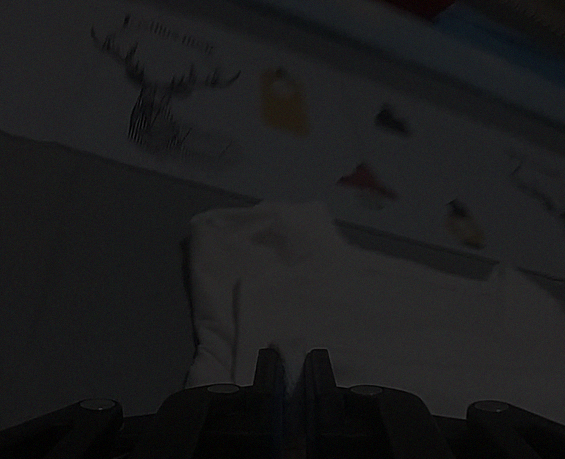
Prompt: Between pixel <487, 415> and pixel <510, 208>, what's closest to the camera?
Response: The nearer one is pixel <487, 415>.

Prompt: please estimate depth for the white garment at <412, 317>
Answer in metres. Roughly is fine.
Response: Estimated at 0.53 m.

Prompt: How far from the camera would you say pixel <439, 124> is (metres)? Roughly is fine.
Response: 0.84 m, roughly.

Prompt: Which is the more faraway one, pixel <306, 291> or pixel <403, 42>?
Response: Probably pixel <403, 42>.

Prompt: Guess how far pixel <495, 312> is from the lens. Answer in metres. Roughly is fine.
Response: Pixel <495, 312> sits about 0.59 m away.

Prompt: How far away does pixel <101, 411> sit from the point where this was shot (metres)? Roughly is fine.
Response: Approximately 0.09 m.

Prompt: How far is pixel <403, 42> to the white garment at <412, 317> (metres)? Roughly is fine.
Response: 0.59 m or so.

